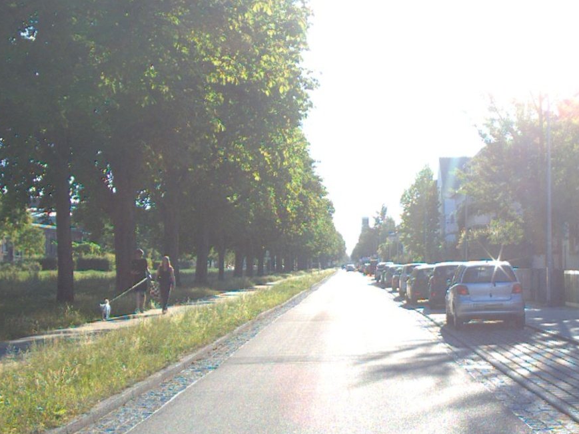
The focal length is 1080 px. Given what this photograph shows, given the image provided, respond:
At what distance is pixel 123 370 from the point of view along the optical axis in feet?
46.4

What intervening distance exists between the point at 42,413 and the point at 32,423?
616 mm

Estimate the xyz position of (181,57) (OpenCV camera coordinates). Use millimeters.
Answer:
(-2753, -3886, 28058)

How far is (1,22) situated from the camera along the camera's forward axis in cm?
2279

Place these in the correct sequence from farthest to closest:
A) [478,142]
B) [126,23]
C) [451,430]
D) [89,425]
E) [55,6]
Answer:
[478,142]
[55,6]
[126,23]
[89,425]
[451,430]

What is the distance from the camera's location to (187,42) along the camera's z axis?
29.2m

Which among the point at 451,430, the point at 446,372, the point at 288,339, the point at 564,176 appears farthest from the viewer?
the point at 564,176

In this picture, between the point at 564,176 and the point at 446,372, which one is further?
the point at 564,176

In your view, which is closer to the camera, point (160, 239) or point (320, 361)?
point (320, 361)

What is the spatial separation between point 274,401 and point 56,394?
7.69 feet

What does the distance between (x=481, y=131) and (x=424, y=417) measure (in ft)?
106

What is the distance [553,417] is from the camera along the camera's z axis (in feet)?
34.7

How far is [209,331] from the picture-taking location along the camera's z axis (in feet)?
73.5

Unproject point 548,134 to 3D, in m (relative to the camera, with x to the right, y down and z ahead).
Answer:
(9.98, -3.05, 40.94)

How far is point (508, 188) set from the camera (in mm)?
39202

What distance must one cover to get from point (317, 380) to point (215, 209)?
5067 cm

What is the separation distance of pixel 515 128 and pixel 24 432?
1380 inches

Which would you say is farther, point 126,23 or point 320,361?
point 126,23

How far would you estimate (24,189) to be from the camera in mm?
39528

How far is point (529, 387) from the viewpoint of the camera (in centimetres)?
1337

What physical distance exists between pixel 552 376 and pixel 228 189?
43.8 metres

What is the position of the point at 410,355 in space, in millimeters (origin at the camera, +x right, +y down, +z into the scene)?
(2077, 2268, 18357)

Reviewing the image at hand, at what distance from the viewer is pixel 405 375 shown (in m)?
14.7
